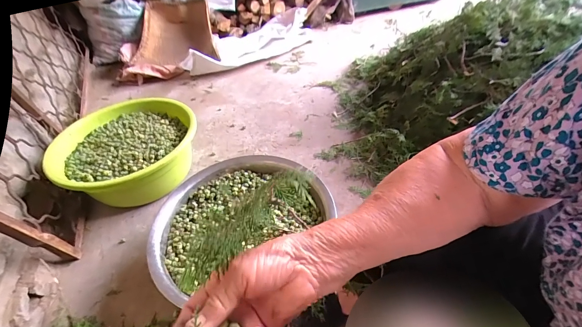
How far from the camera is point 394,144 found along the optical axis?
943 millimetres

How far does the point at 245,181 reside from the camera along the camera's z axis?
0.816 meters

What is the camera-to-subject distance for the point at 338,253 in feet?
0.804

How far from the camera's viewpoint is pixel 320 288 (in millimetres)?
239

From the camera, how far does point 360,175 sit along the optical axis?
3.038 ft

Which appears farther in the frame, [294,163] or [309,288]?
[294,163]

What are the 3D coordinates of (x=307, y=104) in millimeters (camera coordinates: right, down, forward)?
(74, -268, 1280)

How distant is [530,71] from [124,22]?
1.834 meters

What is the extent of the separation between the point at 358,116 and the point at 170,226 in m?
0.821

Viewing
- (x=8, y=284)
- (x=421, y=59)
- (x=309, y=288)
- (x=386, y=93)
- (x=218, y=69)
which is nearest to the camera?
(x=309, y=288)

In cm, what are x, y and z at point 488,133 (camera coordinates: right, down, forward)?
(17.5, -2.6, 24.9)

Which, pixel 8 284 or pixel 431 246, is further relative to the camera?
pixel 8 284

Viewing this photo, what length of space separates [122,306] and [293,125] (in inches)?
32.21

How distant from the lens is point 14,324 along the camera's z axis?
2.063 feet

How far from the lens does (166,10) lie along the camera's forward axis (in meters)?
1.642

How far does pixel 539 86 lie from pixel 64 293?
1.012 m

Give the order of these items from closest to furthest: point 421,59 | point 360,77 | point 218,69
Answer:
point 421,59 → point 360,77 → point 218,69

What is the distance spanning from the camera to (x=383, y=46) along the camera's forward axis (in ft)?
5.164

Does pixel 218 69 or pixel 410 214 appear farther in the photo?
pixel 218 69

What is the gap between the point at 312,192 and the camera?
0.750 m

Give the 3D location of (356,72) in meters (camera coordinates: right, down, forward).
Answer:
(0.328, -0.457, 1.412)

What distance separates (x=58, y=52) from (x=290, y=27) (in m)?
1.178

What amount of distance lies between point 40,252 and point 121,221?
195 millimetres
